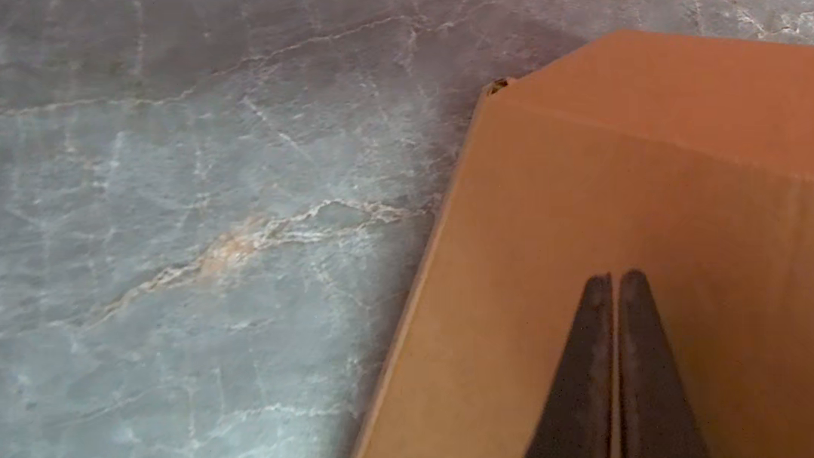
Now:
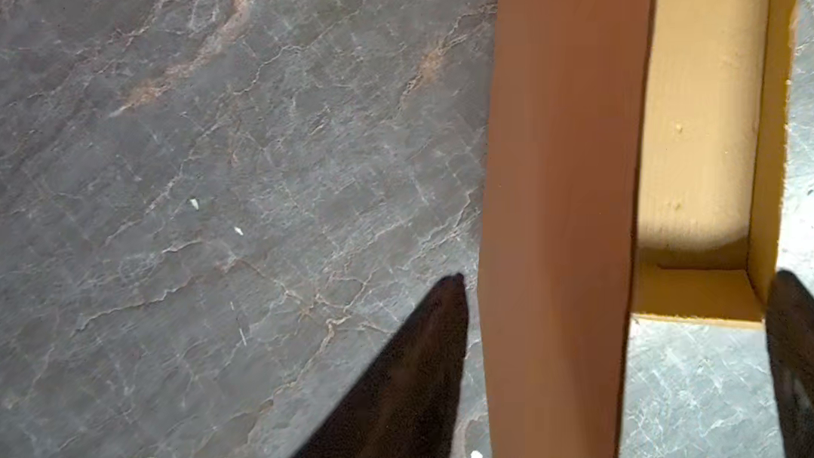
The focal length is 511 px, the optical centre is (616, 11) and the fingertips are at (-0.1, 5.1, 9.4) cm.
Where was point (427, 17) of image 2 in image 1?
[276, 176]
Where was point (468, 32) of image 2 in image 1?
[325, 232]
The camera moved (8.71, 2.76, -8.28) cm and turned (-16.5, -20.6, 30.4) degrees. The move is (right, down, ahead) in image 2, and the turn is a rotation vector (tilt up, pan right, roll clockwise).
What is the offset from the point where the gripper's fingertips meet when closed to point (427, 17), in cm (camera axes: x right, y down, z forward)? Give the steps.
Same point in image 1: (276, 176)
Lens distortion: small
Corrected for the turn = (276, 176) rotated by (16.5, 20.6, -30.4) degrees = (573, 95)
Parallax in x = 573 - 427 = 146 px
Pixels from centre = 573 - 616 = -43 px
Depth = (focal length * move right - pixels from centre * move ahead) / parallax = (511 * 8.71 - (-43) * (-8.28)) / 146 = (4450.81 - 356.04) / 146 = 4094.77 / 146 = 28.0 cm
Right of the camera = (x - centre x) * depth / focal length = (427 - 616) * 28.0 / 511 = -10.4 cm
Down from the camera = (y - centre y) * depth / focal length = (17 - 11) * 28.0 / 511 = 0.3 cm
From the fingertips = (right, down, depth) - fingertips = (-10.4, 0.3, 28.0) - (-0.1, 5.1, 9.4) = (-10.3, -4.8, 18.6) cm
If I closed now, would that point be between the fingertips? no
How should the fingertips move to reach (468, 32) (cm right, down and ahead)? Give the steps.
Same point in image 1: (325, 232)
Lens distortion: small
Corrected for the turn = (325, 232) rotated by (16.5, 20.6, -30.4) degrees = (630, 117)
Parallax in x = 630 - 468 = 162 px
Pixels from centre = 630 - 616 = 14 px
Depth = (focal length * move right - pixels from centre * move ahead) / parallax = (511 * 8.71 - 14 * (-8.28)) / 162 = (4450.81 - (-115.92)) / 162 = 4566.73 / 162 = 28.2 cm
Right of the camera = (x - centre x) * depth / focal length = (468 - 616) * 28.2 / 511 = -8.2 cm
Down from the camera = (y - centre y) * depth / focal length = (32 - 11) * 28.2 / 511 = 1.2 cm
From the fingertips = (right, down, depth) - fingertips = (-8.2, 1.2, 28.2) - (-0.1, 5.1, 9.4) = (-8.1, -3.9, 18.8) cm
If I closed now, would that point be between the fingertips? no
